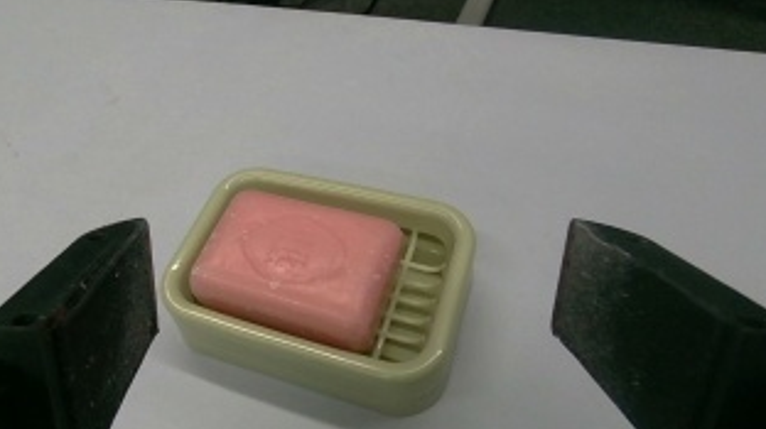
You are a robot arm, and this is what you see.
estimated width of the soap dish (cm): 12.2
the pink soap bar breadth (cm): 5.2
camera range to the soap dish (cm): 18.9
